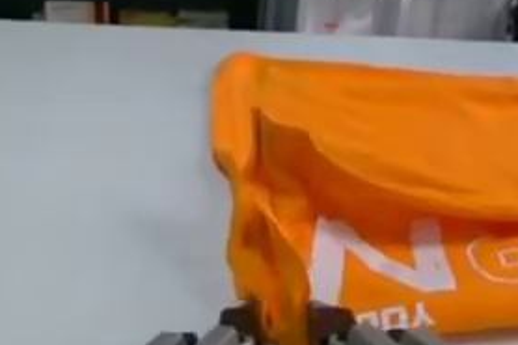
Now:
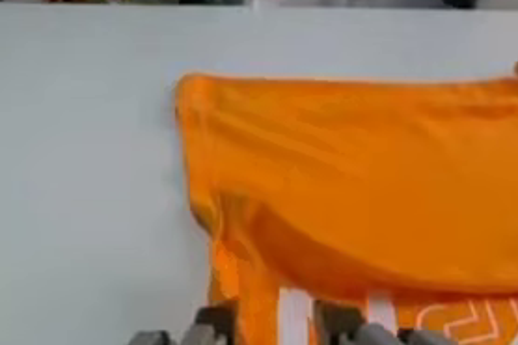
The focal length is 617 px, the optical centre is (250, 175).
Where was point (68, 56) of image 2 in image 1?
[93, 76]
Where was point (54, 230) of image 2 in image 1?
[37, 287]
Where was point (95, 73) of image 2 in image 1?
[122, 95]
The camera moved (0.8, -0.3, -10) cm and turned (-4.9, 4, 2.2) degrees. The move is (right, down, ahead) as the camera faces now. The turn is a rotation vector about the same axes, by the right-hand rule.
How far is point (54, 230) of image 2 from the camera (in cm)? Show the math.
Same point in image 1: (37, 287)
Lens distortion: small
Corrected for the turn = (37, 287) rotated by (4.9, -4, -2.2) degrees = (-6, 244)
Disparity in x = -6 - 54 = -60 px
Pixels from centre = -6 - 250 = -256 px
Depth = (focal length * move right - pixels from centre * move ahead) / disparity = (617 * 0.8 - (-256) * (-10)) / (-60) = (493.6 - 2560) / (-60) = -2066.4 / (-60) = 34.4 cm
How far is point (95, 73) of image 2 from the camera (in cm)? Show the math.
Same point in image 1: (122, 95)
Lens distortion: small
Corrected for the turn = (122, 95) rotated by (4.9, -4, -2.2) degrees = (70, 45)
Disparity in y = 45 - 73 = -28 px
Pixels from centre = 45 - 175 = -130 px
Depth = (focal length * move down - pixels from centre * move ahead) / disparity = (617 * (-0.3) - (-130) * (-10)) / (-28) = (-185.1 - 1300) / (-28) = -1485.1 / (-28) = 53.0 cm
